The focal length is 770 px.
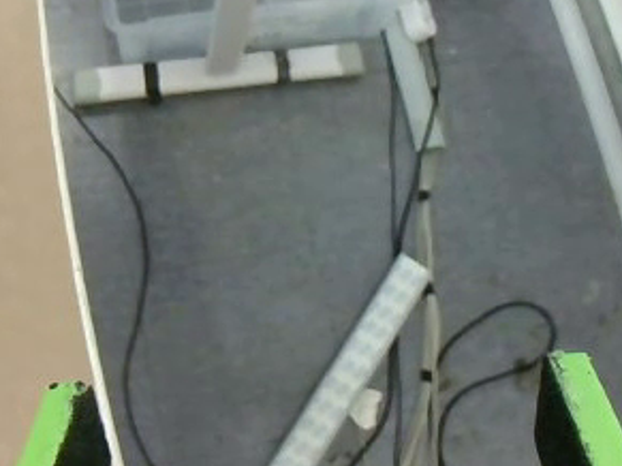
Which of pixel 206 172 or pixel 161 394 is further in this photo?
pixel 206 172

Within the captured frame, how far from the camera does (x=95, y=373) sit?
0.317 metres

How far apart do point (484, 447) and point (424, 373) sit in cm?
16.2

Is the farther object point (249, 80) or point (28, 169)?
point (249, 80)

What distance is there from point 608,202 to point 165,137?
816 mm

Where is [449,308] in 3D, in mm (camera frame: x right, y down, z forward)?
(232, 128, 1292)

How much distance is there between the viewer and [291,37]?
134.8 cm

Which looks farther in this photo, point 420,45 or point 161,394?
point 420,45

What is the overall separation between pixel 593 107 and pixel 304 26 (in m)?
0.586

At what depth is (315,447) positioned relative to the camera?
1.178m

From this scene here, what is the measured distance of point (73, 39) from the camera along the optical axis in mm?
1303

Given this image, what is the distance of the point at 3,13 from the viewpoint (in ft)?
1.144

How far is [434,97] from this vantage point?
1.394m

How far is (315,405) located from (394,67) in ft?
2.034

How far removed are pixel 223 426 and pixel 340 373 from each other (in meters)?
0.202

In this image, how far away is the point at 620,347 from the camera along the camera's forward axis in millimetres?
1325

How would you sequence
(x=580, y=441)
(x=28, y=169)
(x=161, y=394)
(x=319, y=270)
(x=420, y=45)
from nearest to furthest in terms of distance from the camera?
(x=580, y=441), (x=28, y=169), (x=161, y=394), (x=319, y=270), (x=420, y=45)

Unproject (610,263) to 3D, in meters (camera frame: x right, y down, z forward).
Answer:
(0.549, 0.061, 1.365)

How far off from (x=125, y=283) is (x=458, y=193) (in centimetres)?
58.9

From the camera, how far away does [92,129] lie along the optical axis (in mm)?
1266

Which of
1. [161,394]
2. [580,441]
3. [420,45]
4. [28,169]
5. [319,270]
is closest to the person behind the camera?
[580,441]

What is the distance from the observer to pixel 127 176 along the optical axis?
1256 millimetres

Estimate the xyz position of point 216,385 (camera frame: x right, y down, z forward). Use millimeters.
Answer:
(-147, 238, 1194)
